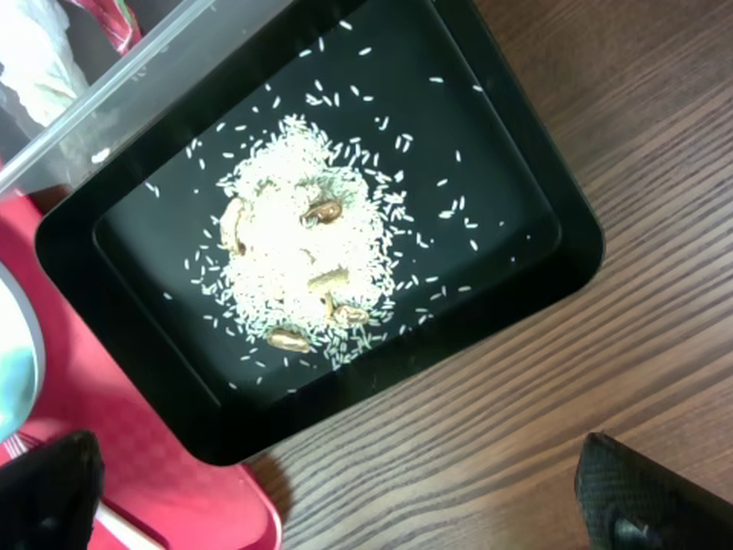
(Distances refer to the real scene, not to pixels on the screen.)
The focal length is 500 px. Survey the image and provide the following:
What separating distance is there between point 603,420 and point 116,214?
1.079ft

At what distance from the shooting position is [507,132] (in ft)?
0.862

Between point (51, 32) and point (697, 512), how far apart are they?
31.9 cm

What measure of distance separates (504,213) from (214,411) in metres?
0.227

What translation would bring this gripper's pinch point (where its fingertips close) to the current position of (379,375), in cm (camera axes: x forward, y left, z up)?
(20.0, -1.3, -2.5)

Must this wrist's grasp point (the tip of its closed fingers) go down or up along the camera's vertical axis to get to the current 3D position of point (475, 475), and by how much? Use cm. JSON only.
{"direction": "down", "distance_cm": 9.9}

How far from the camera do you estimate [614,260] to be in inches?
11.04

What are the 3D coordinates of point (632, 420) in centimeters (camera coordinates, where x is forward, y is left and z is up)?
(30.8, -16.1, -8.9)

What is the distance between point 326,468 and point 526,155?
24.3 centimetres

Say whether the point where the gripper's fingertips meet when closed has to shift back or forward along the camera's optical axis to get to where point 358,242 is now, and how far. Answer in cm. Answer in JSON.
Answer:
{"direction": "forward", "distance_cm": 19.3}

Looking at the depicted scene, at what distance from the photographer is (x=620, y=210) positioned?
0.893ft

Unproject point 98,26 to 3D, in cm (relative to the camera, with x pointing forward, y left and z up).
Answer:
(26.4, 14.9, 13.8)

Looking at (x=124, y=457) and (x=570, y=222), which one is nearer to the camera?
(x=570, y=222)

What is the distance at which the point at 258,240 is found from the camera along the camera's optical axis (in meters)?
0.293

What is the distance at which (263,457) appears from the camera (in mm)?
352

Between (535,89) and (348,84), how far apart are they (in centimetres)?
9.6

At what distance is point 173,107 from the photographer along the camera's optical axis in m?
0.247

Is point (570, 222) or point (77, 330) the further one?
point (77, 330)

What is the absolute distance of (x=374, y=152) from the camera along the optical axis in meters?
0.274

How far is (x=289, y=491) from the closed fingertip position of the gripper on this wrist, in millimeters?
295

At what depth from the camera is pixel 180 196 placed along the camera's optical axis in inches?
11.62

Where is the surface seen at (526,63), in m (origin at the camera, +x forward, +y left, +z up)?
(0.255, -0.081, 0.107)

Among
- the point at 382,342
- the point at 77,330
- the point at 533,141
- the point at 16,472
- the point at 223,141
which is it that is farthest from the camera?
the point at 77,330

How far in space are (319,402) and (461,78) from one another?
0.204m

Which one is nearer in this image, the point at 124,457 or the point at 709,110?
the point at 709,110

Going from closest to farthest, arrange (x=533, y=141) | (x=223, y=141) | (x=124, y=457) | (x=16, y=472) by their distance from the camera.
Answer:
(x=16, y=472) → (x=533, y=141) → (x=223, y=141) → (x=124, y=457)

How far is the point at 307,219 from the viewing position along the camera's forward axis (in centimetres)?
28.2
